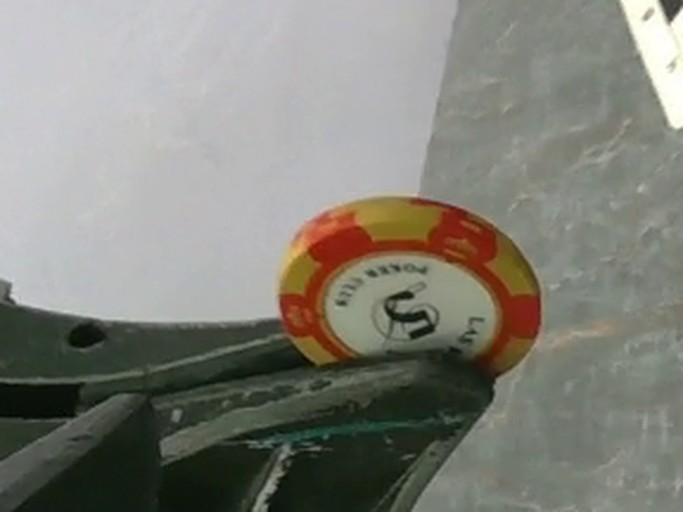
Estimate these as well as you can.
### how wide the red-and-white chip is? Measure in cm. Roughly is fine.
Around 4 cm

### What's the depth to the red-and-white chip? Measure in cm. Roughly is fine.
Around 15 cm

